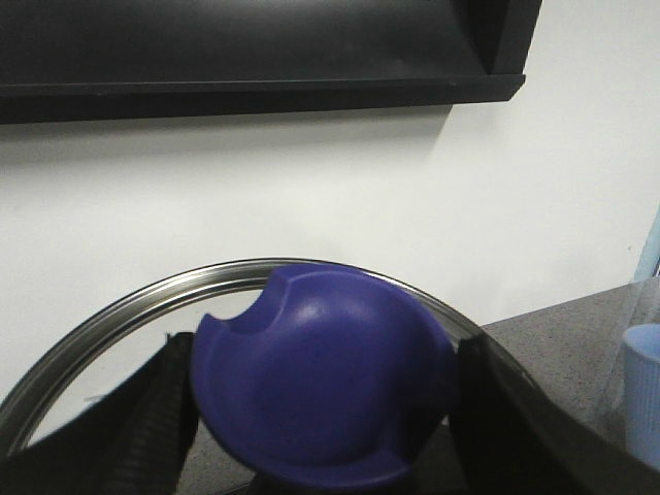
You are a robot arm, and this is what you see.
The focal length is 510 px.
**Next, the distance between the spot at column 295, row 43 and the spot at column 110, row 286.
(1) 105.1 cm (2) 49.7 cm (3) 23.5 cm (4) 222.5 cm**
(3)

**Which is further into the scene, the spot at column 263, row 150 or the spot at column 517, row 291?
(1) the spot at column 263, row 150 (2) the spot at column 517, row 291**
(2)

**The spot at column 110, row 286 vs the spot at column 331, row 26: how much deeper into the scene is the first?
(1) 5.5 cm (2) 3.8 cm (3) 2.6 cm**
(1)

**Please report the distance between the lens and the spot at column 333, row 397.
(1) 5.3 cm (2) 11.1 cm**
(2)

**Please compute the straight-line distance between the spot at column 333, row 397 and the spot at column 263, row 150.
(1) 69.7 cm (2) 15.2 cm (3) 32.6 cm (4) 149.1 cm**
(3)

**What depth would a depth sensor at the camera report for the spot at column 295, row 43?
(1) 33.6 cm (2) 71.1 cm**
(1)

**What depth does the camera see the spot at column 441, row 353 at?
(1) 5.2 cm (2) 10.3 cm (3) 40.6 cm (4) 20.5 cm**
(2)

